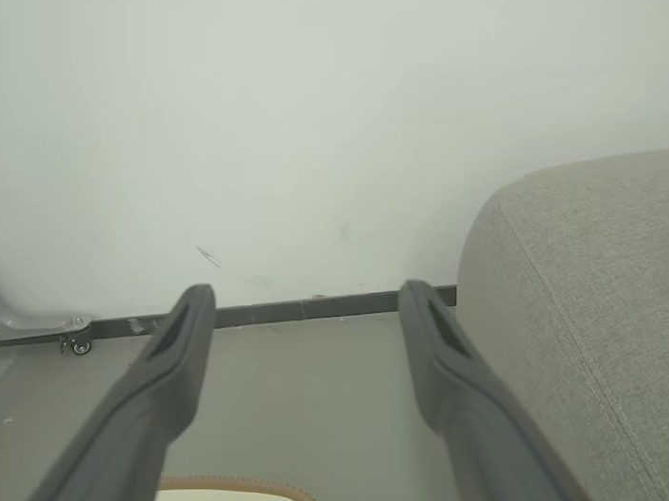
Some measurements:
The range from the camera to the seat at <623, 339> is 12.7 in.
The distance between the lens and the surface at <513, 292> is 17.4 in.
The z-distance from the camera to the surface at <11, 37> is 28.7 in.
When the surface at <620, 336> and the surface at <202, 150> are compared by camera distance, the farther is the surface at <202, 150>.
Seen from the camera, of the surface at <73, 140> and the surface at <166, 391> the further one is the surface at <73, 140>.
